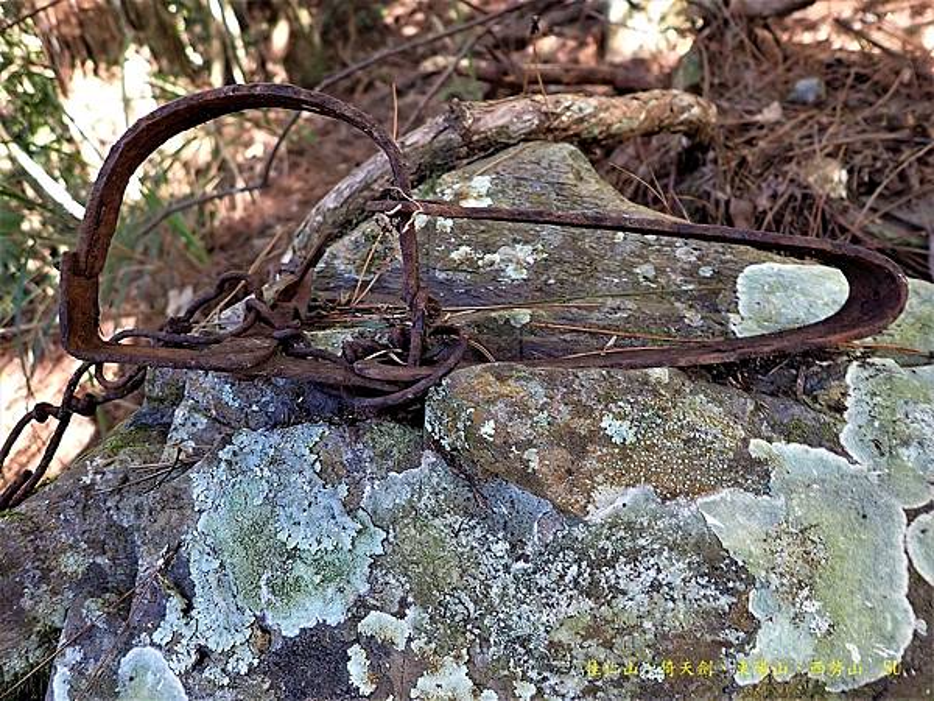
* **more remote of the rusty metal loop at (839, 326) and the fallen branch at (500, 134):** The fallen branch.
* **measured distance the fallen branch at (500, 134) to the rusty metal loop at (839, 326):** 14cm.
